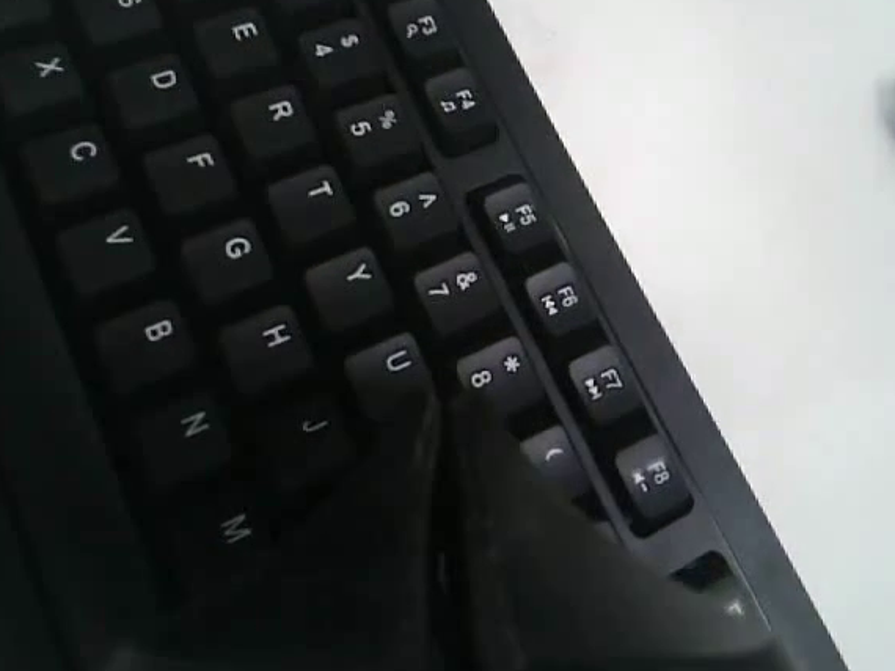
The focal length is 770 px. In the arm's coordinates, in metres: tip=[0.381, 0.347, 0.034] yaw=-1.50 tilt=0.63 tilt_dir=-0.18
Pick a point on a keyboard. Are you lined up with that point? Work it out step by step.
Keyboard: at (269, 198)
Spot straight below the gripper: (416, 487)
Error right in the image ≈ -0.029 m
Error up in the image ≈ 0.053 m
Image right, in the arm's axes = (cos(yaw), sin(yaw)) = (cos(-1.50), sin(-1.50)) = (0.071, -0.997)
Image up, in the arm's axes = (-sin(yaw), cos(yaw)) = (0.997, 0.071)
Move = error right × image right + error up × image up = -0.029 × (0.071, -0.997) + 0.053 × (0.997, 0.071) = (0.051, 0.033) m
Goal = tip + move = (0.381, 0.347) + (0.051, 0.033) = (0.432, 0.380) m
Distance to move = √(0.051² + 0.033²) = 0.061 m
Lined up (within 0.02 m)? 0.061 ≥ 0.02, so no
